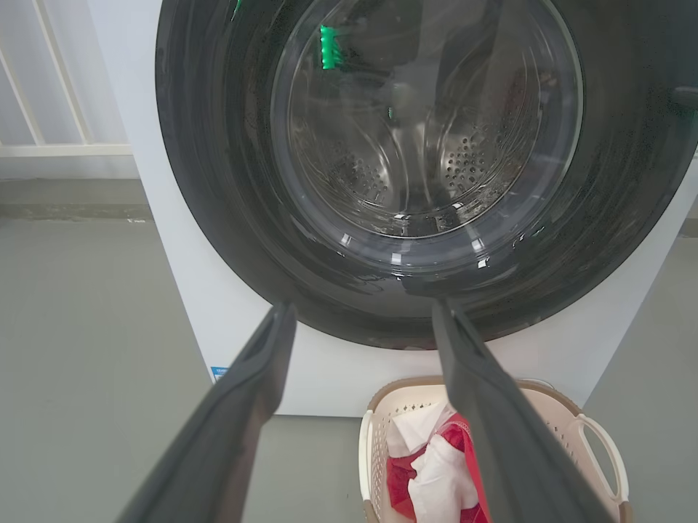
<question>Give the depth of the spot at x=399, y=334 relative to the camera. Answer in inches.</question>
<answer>16.8 in.</answer>
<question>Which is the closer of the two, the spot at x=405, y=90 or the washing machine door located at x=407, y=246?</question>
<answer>The spot at x=405, y=90, it seems.</answer>
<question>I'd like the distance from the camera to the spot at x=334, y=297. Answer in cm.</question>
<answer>41.4 cm, roughly.</answer>
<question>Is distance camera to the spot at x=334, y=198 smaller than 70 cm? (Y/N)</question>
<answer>Y</answer>
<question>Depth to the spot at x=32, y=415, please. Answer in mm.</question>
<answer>I'd say 634 mm.</answer>
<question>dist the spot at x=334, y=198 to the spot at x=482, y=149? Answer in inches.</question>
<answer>They're about 6.6 in apart.</answer>
